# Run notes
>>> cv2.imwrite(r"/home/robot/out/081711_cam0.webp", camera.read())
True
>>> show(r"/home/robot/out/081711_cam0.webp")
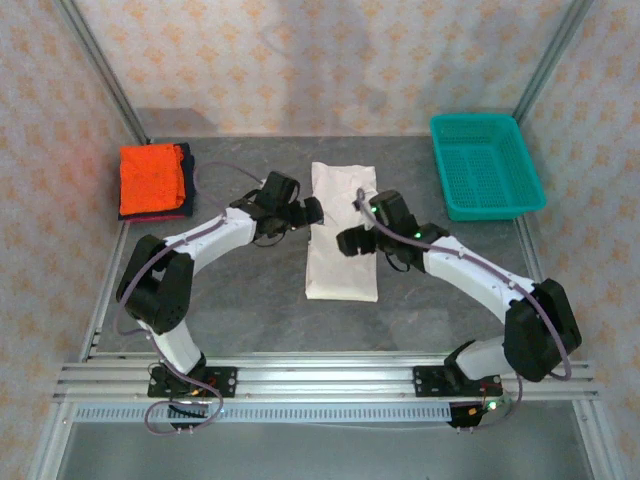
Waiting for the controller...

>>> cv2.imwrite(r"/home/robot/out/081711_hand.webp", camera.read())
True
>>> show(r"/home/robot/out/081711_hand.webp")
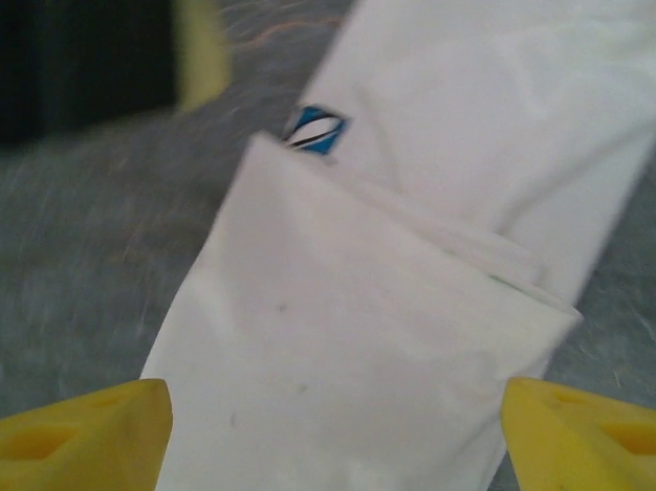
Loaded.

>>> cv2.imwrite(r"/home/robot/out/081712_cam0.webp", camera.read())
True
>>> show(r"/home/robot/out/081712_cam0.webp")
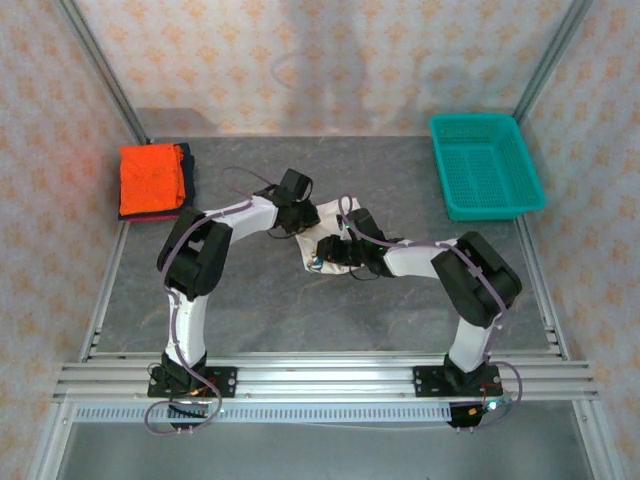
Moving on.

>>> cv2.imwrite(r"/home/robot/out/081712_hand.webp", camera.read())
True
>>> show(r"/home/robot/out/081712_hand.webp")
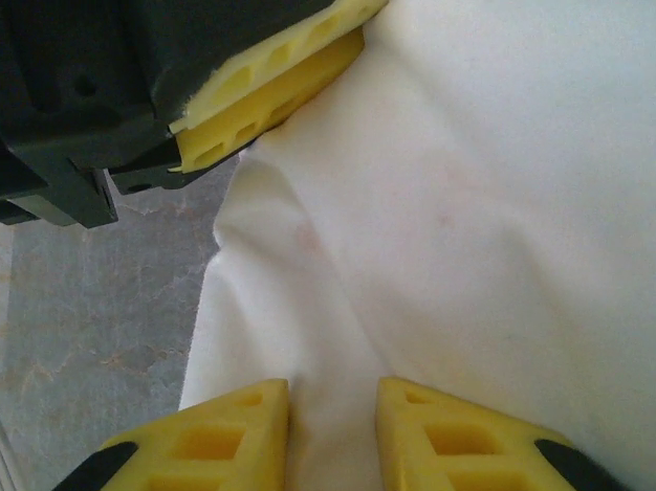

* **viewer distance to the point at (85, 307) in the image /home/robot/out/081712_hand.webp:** 0.309 meters
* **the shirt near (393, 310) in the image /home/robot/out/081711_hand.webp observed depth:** 0.206 meters
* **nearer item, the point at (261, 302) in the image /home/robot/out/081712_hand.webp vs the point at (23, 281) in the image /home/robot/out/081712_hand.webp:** the point at (261, 302) in the image /home/robot/out/081712_hand.webp
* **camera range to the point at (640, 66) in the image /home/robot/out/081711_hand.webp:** 0.211 meters
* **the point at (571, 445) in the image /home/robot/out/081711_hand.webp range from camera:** 0.068 meters
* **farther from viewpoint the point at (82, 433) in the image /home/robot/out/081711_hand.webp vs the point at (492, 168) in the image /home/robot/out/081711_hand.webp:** the point at (492, 168) in the image /home/robot/out/081711_hand.webp
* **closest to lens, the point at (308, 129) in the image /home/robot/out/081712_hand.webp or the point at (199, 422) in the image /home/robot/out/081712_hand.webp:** the point at (199, 422) in the image /home/robot/out/081712_hand.webp
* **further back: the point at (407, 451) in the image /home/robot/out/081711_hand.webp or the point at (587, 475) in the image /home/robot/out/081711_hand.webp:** the point at (407, 451) in the image /home/robot/out/081711_hand.webp
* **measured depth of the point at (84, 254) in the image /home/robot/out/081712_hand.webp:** 0.315 meters
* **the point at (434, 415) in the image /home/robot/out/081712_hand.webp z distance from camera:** 0.073 meters
